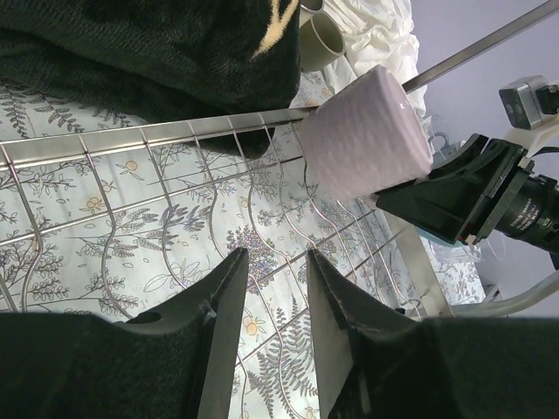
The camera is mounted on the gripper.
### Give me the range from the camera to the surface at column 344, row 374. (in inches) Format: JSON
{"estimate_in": 2.4}

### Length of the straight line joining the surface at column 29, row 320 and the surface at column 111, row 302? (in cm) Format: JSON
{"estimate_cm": 21.6}

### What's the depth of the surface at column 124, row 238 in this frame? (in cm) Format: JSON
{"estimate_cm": 24.2}

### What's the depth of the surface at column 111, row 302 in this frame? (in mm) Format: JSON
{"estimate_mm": 225}

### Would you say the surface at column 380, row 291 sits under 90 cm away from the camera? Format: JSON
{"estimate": true}

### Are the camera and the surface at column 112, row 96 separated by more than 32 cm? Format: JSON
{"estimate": false}

